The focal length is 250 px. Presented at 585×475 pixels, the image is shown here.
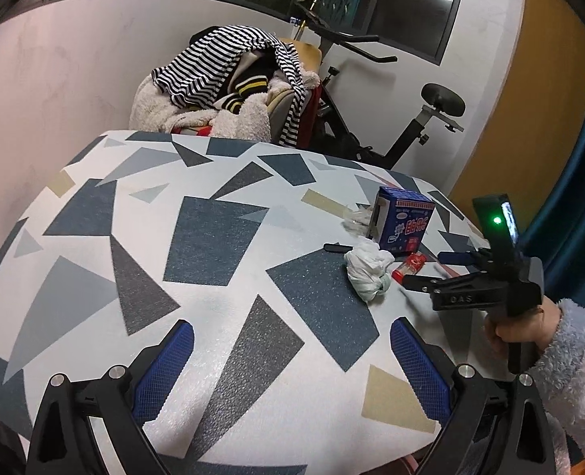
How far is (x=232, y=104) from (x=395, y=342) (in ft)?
2.536

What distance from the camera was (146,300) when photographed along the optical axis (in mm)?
186

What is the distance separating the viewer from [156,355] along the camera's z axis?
0.077 metres

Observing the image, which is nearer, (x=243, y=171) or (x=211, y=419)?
(x=211, y=419)

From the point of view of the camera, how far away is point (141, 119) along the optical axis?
0.680m

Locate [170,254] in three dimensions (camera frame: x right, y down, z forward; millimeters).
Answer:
(-127, 16, 233)

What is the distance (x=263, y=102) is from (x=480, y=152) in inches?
25.83

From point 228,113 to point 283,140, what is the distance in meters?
0.192

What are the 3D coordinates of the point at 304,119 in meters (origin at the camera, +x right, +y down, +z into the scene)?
(0.048, -0.469, 0.904)

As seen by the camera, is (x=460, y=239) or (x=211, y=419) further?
(x=460, y=239)

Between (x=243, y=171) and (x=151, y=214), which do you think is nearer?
(x=151, y=214)

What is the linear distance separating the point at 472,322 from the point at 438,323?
7.4 centimetres

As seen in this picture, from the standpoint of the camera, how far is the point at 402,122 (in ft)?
3.701

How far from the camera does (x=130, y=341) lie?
0.153 metres

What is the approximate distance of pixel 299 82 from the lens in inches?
27.25

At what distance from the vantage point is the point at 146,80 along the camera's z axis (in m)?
0.647

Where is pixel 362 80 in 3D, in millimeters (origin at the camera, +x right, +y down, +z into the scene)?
(394, -885, 1142)

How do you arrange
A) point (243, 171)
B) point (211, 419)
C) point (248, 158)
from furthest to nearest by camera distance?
point (248, 158), point (243, 171), point (211, 419)

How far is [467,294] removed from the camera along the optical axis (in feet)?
0.605

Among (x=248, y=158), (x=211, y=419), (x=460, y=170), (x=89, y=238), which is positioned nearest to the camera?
(x=211, y=419)

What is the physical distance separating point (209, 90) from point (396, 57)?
3.284 ft

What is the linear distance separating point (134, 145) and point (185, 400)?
1.555ft

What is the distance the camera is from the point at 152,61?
0.683m
